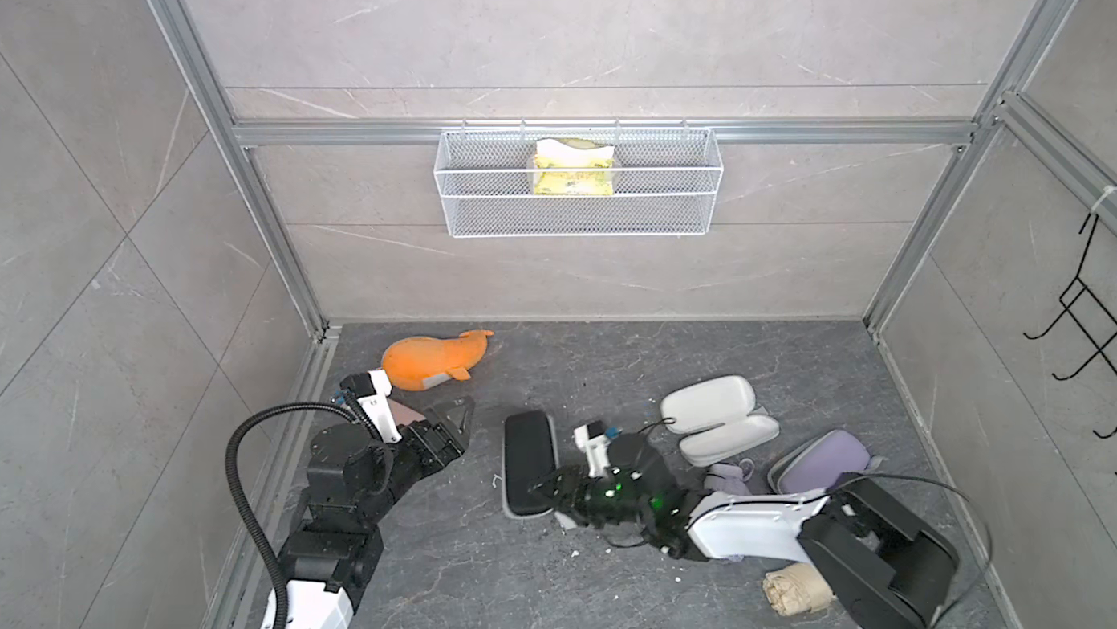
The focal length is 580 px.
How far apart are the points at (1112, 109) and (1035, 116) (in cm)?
10.9
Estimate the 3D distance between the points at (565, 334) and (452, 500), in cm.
42.1
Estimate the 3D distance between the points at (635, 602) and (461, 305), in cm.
69.3
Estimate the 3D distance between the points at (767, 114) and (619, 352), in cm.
49.5
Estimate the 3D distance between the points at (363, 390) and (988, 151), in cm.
102.3
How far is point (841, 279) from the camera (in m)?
1.187
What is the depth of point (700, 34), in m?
0.835
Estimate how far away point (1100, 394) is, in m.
0.764
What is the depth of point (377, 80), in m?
0.889
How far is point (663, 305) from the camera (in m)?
1.248
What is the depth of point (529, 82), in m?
0.886
